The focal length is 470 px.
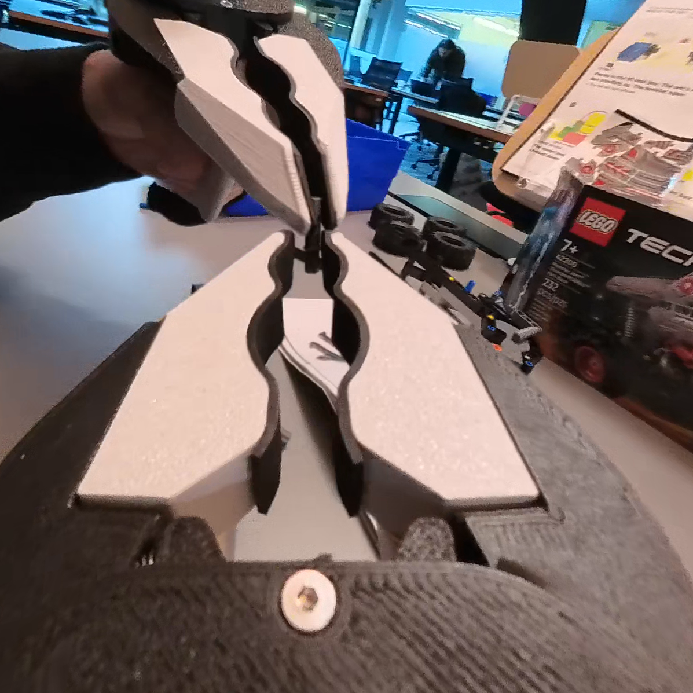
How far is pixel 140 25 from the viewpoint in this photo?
5.59 inches

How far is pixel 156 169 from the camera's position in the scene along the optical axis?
218 mm

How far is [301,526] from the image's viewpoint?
215mm

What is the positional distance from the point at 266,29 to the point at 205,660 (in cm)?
20.3

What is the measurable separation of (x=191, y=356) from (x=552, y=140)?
0.57m

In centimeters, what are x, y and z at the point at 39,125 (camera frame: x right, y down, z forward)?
(-16.5, -11.9, 22.0)

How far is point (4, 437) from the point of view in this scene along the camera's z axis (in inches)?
7.99

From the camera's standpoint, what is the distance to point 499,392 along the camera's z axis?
0.276 ft

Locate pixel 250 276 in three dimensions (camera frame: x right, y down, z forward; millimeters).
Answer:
(-23, -17, 105)

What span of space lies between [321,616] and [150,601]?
0.061 feet

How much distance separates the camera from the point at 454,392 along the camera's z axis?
8.3cm

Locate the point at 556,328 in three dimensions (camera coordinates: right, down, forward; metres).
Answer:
(0.170, -0.021, 0.402)

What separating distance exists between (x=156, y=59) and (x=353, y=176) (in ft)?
1.54

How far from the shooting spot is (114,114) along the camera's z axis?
206 mm

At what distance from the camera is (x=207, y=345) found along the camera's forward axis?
0.09 meters

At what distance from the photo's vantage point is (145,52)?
0.14 metres
